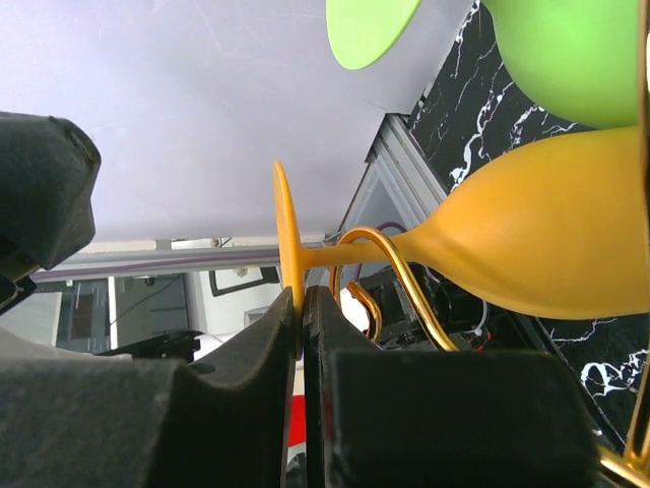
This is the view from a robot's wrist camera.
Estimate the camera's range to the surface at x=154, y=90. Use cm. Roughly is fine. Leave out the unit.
48
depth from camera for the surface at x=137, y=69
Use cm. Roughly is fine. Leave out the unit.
45
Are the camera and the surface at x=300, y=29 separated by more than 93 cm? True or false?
False.
